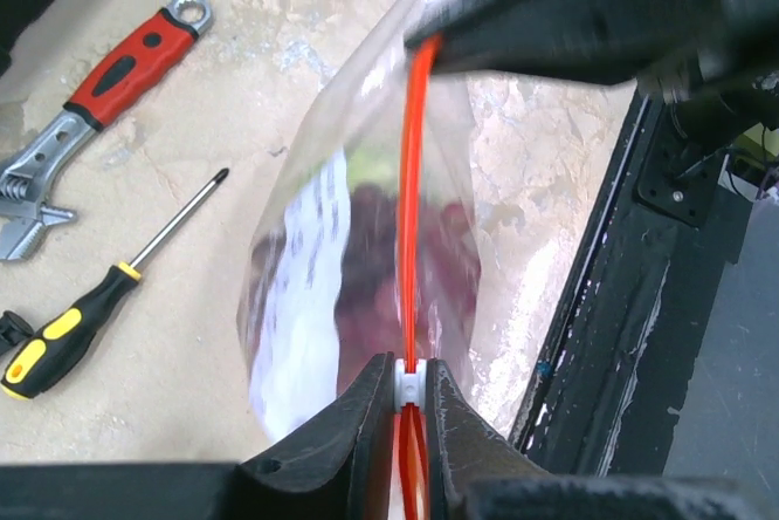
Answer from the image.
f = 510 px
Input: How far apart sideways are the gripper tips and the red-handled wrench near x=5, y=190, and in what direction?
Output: 287 millimetres left
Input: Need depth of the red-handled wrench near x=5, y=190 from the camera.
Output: around 340 millimetres
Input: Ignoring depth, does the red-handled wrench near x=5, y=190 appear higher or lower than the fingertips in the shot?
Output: higher
